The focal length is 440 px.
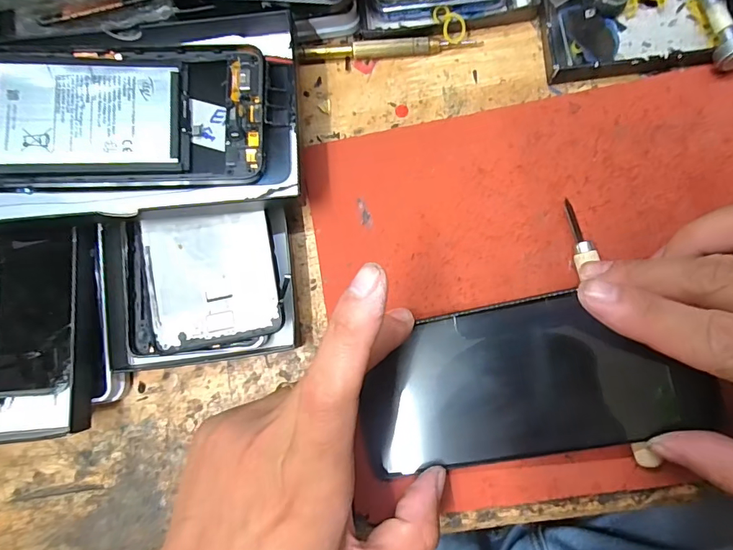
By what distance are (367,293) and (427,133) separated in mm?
133

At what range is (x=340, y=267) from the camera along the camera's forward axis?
0.242 meters

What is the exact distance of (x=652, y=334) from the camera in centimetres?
15.2

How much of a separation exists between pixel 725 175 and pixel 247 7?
10.25 inches

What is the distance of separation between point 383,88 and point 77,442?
266mm

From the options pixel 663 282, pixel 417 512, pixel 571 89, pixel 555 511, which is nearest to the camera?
pixel 663 282

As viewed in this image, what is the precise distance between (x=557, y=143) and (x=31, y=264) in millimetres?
289

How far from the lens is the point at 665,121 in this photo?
0.229 m

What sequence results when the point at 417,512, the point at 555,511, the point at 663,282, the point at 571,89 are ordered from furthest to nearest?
the point at 571,89 > the point at 555,511 > the point at 417,512 > the point at 663,282

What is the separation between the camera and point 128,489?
249 mm

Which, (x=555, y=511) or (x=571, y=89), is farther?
(x=571, y=89)

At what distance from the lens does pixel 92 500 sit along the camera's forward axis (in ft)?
0.821

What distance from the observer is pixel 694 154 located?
22.5 cm

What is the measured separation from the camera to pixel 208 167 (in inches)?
9.18

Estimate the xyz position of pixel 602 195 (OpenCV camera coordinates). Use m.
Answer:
(0.124, -0.042, 0.230)

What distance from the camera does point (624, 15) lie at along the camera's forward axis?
9.37 inches

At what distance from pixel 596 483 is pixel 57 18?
366 millimetres

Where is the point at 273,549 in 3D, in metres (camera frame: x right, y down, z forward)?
(-0.034, 0.101, 0.165)

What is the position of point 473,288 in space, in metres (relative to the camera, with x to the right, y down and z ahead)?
(0.057, 0.007, 0.234)

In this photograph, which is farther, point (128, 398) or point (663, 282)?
point (128, 398)

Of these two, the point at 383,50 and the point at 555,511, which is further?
the point at 383,50

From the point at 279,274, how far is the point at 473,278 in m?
0.102

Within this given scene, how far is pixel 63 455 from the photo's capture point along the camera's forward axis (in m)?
0.255
